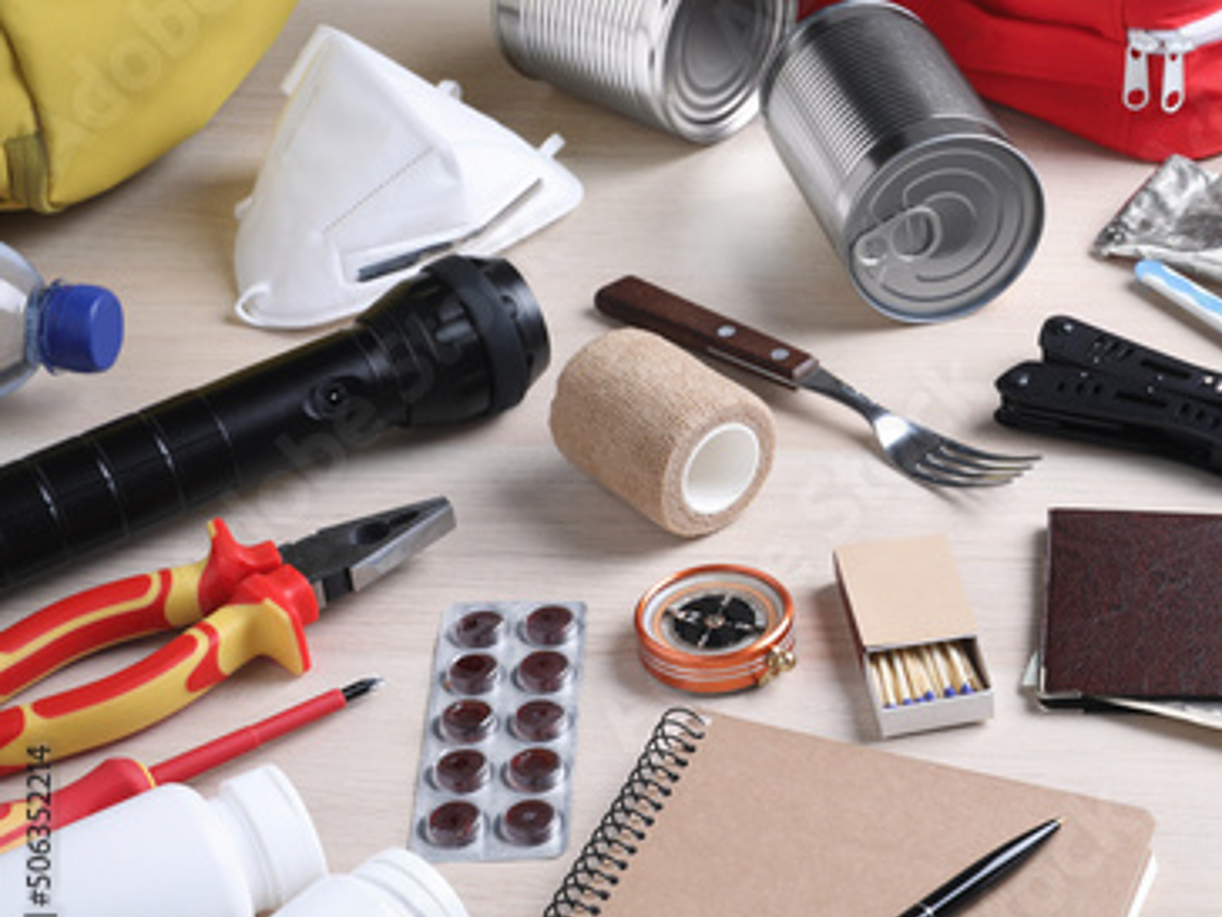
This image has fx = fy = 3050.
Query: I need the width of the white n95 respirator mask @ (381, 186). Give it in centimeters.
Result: Probably around 12.7 cm.
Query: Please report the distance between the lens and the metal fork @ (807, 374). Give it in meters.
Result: It's 1.090 m away.
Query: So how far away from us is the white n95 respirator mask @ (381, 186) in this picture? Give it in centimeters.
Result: 114.8 cm.
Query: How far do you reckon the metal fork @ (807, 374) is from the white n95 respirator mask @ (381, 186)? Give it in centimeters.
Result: It's about 18.7 cm.
